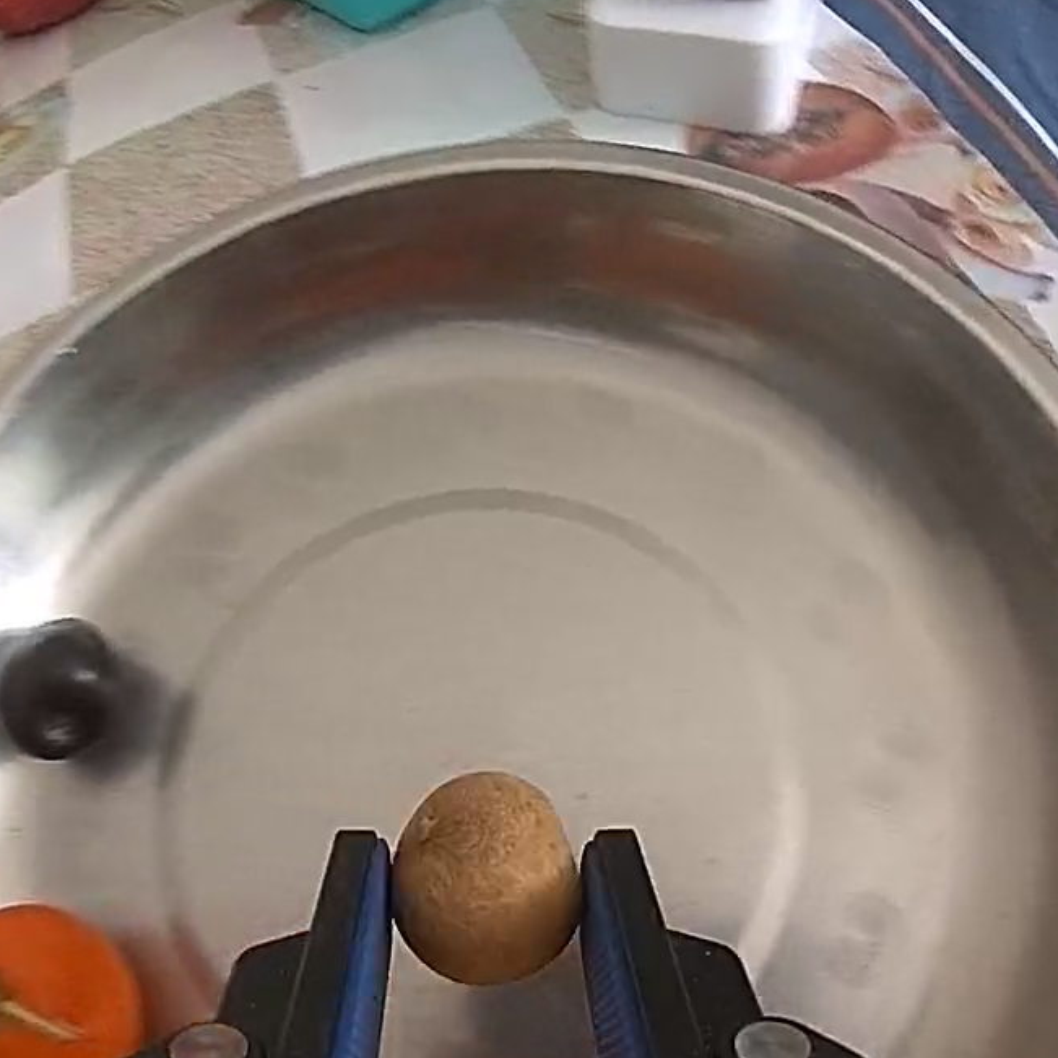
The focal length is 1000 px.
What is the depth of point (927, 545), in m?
0.15
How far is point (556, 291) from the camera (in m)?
0.18
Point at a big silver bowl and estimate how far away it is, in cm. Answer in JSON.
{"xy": [626, 481], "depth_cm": 17.8}
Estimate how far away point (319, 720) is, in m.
0.17
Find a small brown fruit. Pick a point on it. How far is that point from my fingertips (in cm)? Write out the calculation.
Where the fingertips would meet: pixel (481, 880), depth ≈ 12.9 cm
Small brown fruit: pixel (481, 855), depth ≈ 11.0 cm
Forward = object depth - fingertip depth = 11.0 - 12.9 = -1.9 cm
Right of the fingertips ≈ 0.0 cm
Down from the fingertips ≈ -0.8 cm
Total distance = sqrt(forward^2 + right^2 + down^2) = sqrt((-1.9)^2 + 0.0^2 + (-0.8)^2) = 2.1 cm
